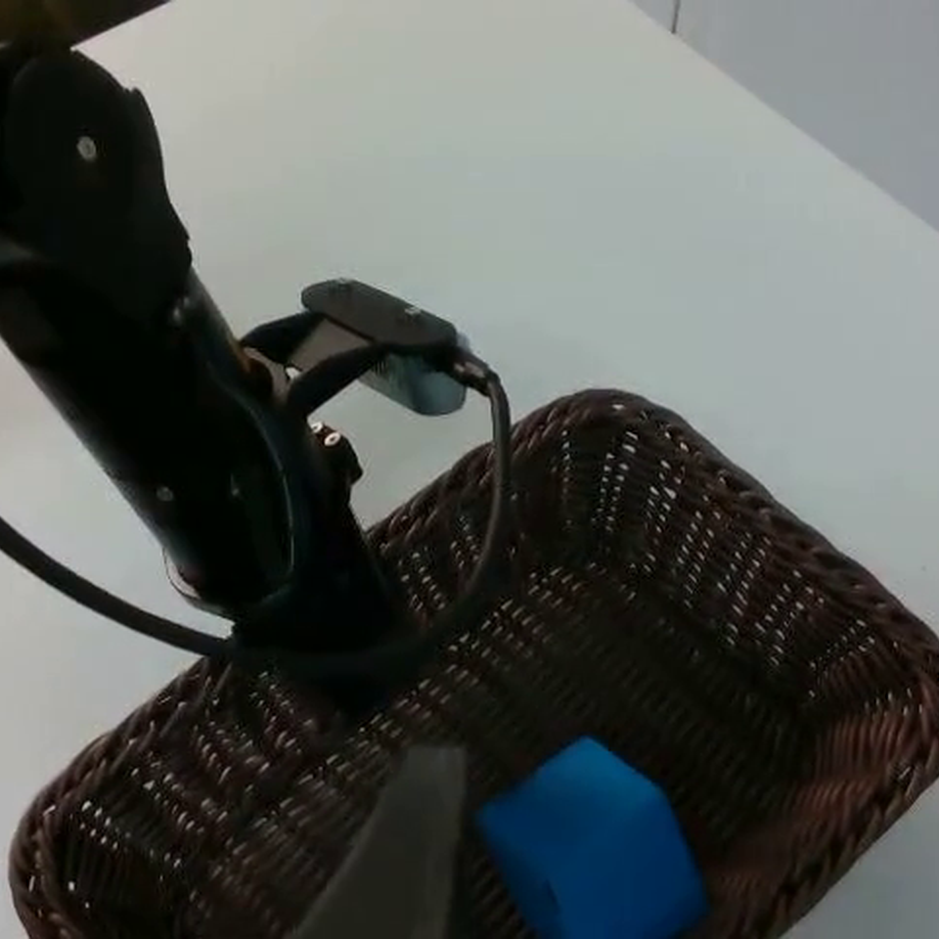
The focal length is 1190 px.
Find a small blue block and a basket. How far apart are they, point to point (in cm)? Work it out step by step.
Small blue block: pixel (589, 846), depth ~ 39.5 cm
Basket: pixel (679, 625), depth ~ 49.7 cm
Offset across the image ~ 8.0 cm
Depth offset = 49.7 - 39.5 = 10.2 cm
Distance = sqrt(offset across the image**2 + depth offset**2) = sqrt(8.0**2 + 10.2**2) = 13.0 cm
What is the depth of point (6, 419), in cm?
57.0
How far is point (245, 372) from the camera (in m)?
0.341
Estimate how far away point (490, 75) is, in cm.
68.9
